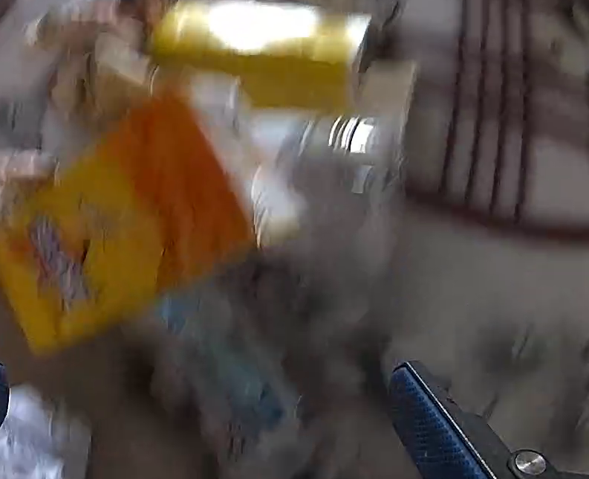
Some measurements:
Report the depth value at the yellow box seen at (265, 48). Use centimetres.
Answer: 21.1 centimetres.
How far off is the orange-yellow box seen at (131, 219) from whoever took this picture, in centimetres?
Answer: 15.9 centimetres.
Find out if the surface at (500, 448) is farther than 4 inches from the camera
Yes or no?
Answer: No.
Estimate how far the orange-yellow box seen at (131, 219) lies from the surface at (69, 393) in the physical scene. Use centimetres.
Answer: 11.6 centimetres.
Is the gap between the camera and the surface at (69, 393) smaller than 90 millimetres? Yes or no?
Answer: No.
